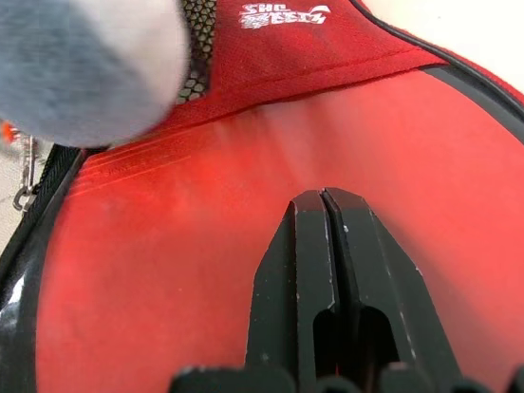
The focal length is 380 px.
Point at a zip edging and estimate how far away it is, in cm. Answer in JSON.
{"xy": [510, 113], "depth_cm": 11.5}
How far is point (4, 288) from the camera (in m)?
0.095
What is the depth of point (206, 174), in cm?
11.0
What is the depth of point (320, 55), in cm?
12.7
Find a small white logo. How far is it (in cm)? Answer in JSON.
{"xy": [283, 15], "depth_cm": 13.6}
